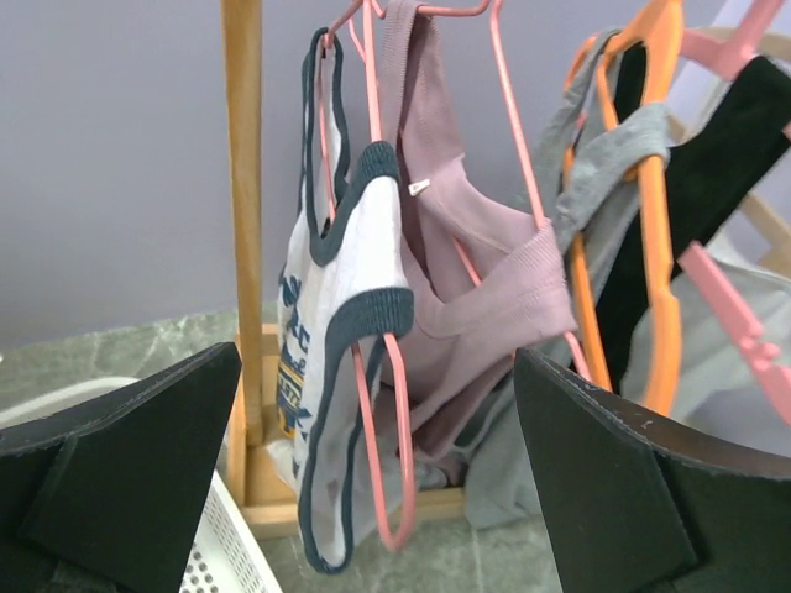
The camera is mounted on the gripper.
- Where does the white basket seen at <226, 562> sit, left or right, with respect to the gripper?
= left
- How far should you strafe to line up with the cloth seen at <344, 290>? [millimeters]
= left 14
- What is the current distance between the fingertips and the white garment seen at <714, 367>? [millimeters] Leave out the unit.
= 346
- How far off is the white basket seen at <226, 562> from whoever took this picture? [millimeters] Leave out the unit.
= 441
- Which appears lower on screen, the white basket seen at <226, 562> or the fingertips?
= the white basket seen at <226, 562>
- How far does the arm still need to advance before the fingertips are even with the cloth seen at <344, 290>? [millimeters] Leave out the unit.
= 40
